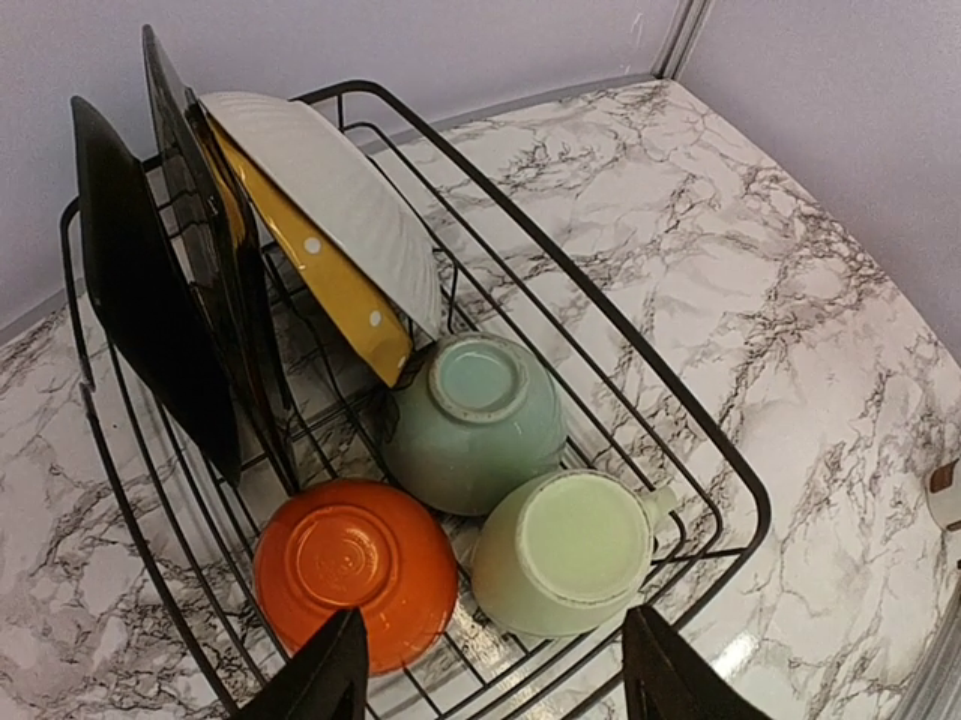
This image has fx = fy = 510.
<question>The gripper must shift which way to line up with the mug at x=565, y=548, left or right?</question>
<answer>I'm going with right.</answer>
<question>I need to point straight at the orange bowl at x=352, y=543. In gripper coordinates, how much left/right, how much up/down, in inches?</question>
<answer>Move 2.6 inches to the left and 3.2 inches down.</answer>
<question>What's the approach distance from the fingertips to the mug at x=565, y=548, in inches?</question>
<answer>3.2 inches along the approach axis.</answer>
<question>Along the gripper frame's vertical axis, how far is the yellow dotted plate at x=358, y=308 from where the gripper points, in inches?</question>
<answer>You'd move 0.9 inches up.</answer>
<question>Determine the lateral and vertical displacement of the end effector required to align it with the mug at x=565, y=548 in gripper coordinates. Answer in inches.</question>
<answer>The in-plane displacement from the gripper axis to the mug at x=565, y=548 amounts to 1.1 inches to the right and 2.1 inches down.</answer>
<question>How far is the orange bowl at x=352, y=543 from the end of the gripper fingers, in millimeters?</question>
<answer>151 millimeters in a straight line.</answer>
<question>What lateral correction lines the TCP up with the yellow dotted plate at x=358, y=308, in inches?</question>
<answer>2.3 inches to the left, roughly.</answer>
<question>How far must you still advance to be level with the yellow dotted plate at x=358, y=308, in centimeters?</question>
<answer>14.3 centimeters along the approach axis.</answer>
